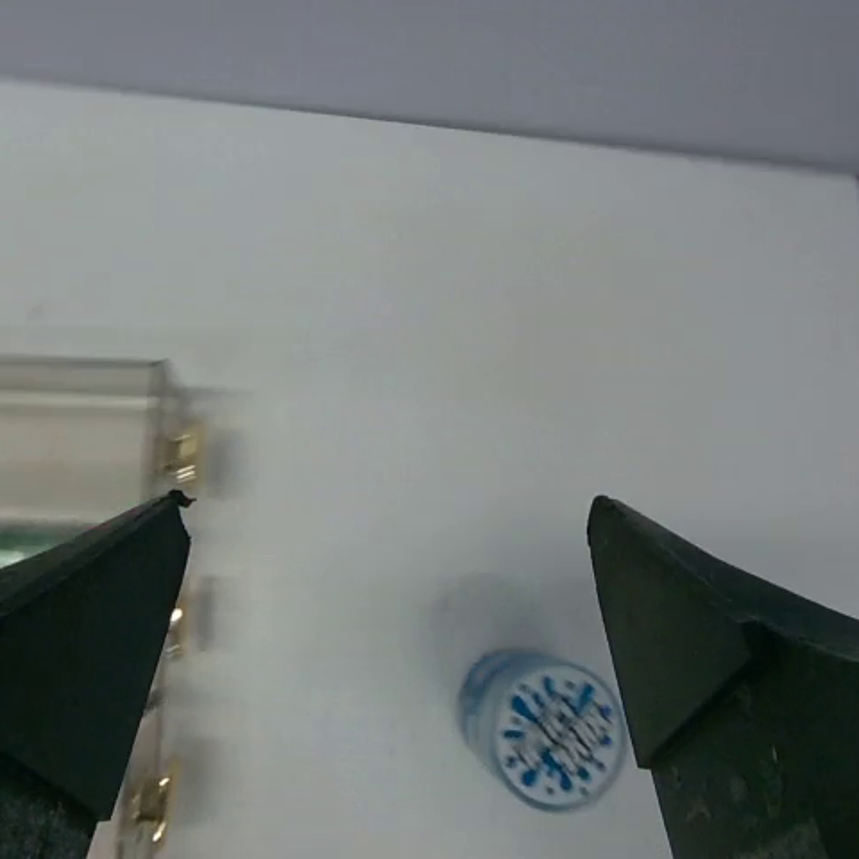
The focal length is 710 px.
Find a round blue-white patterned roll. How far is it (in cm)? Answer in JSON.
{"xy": [543, 723], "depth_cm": 30.7}
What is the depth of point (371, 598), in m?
0.38
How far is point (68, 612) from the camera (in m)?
0.10
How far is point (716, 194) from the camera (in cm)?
46.8
